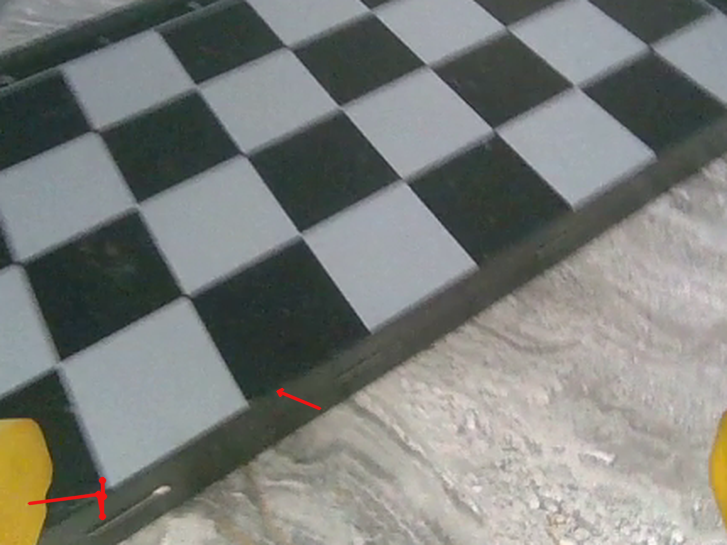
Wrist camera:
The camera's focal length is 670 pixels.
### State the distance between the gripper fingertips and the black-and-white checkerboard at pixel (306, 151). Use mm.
152

